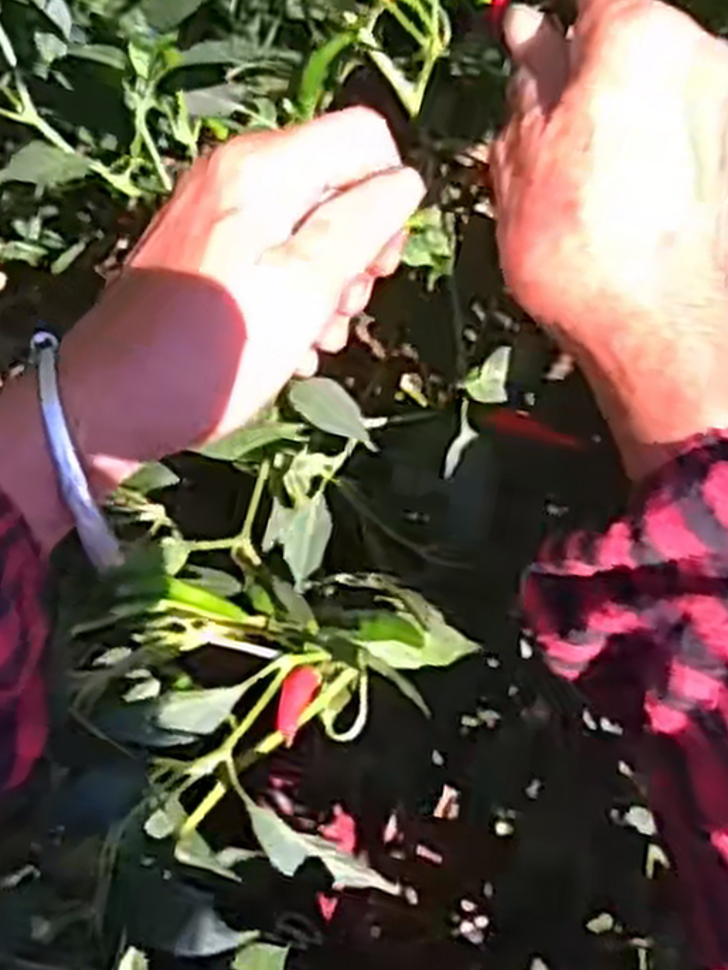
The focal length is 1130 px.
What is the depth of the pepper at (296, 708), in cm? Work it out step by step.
Edge pixels: (311, 666), (277, 733)
Real size ≈ 2.3 cm
Apparent size = √((311 − 277)² + (733 − 666)²) = 75 px
Distance from the camera = focal length × real size ÷ apparent size = 1130 × 2.3 ÷ 75 = 34.7 cm
